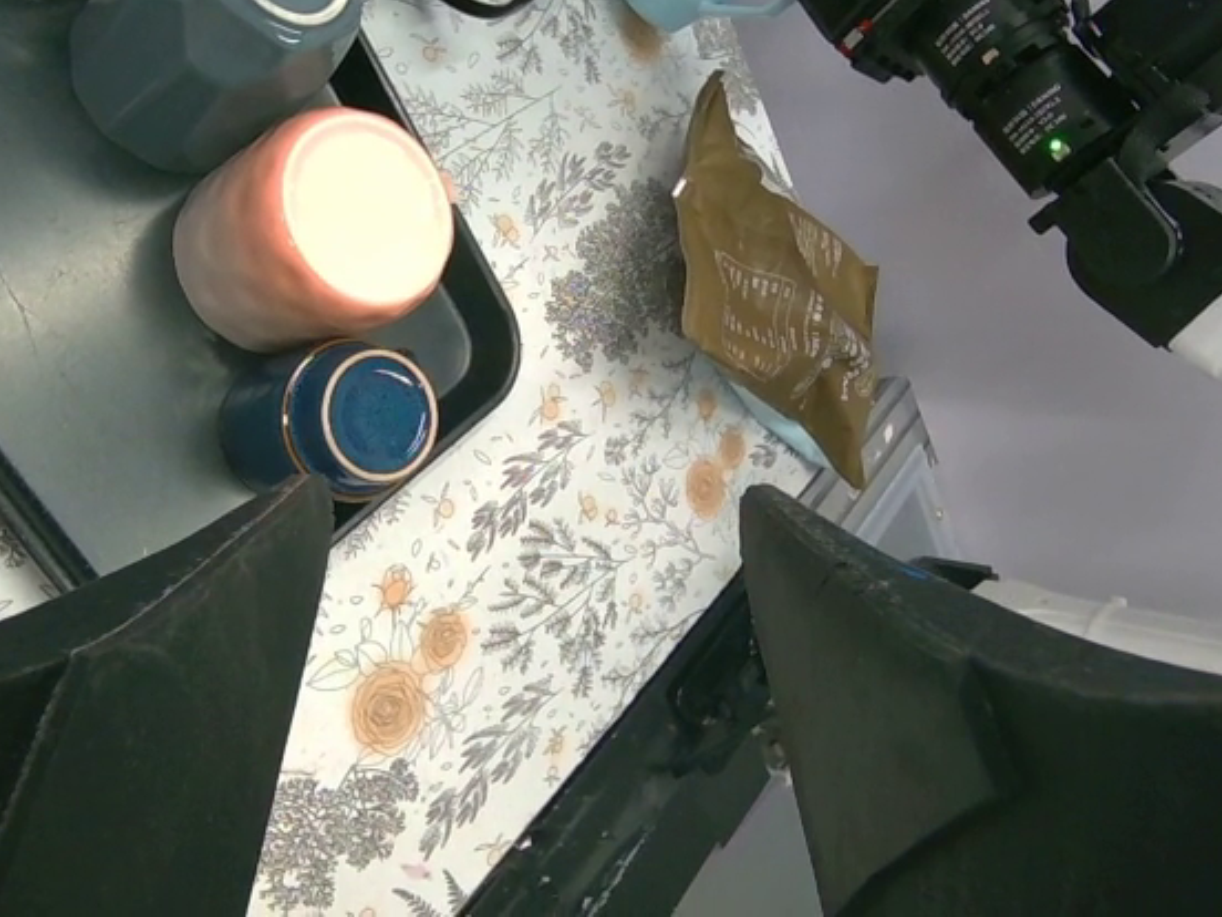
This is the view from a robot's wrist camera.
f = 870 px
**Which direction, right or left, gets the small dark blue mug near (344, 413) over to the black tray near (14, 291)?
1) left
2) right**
1) left

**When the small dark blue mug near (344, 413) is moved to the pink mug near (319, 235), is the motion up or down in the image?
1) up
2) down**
1) up

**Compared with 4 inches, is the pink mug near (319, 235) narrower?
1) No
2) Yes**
2) Yes

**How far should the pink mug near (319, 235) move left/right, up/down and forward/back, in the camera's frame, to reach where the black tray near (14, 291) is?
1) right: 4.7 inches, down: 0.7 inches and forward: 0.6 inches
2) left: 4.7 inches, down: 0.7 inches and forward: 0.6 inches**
2) left: 4.7 inches, down: 0.7 inches and forward: 0.6 inches

